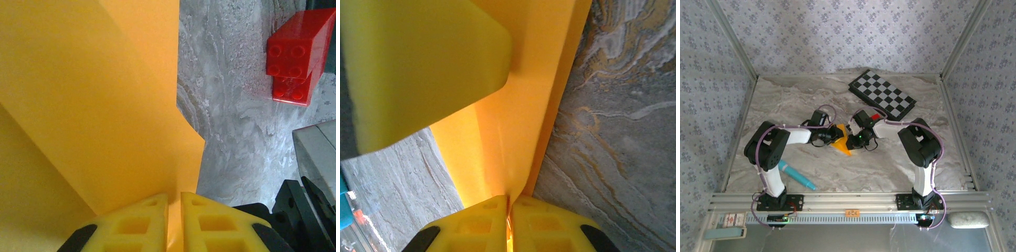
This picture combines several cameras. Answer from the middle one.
Input: Let me know the depth of the paper located at (518, 105). Report lengths in centimeters. Round it. Just the number.
Output: 8
Input: What depth does the camera see the spot at pixel (469, 210) at in centimeters? Round it. Just the number.
Output: 7
Input: How far from the camera would you say the spot at pixel (470, 196) is in centimeters? Round it. Just the number.
Output: 11
Input: Depth comparison between the spot at pixel (406, 191) and the spot at pixel (499, 127): which is farther?
Output: spot at pixel (406, 191)
Input: Which is the more distant of the spot at pixel (621, 228) and the spot at pixel (482, 128)?
Output: spot at pixel (482, 128)
Input: Tell me how far into the scene the spot at pixel (550, 198) sits, measured from the camera. Report lengths in centimeters. Round it. Just the number.
Output: 8
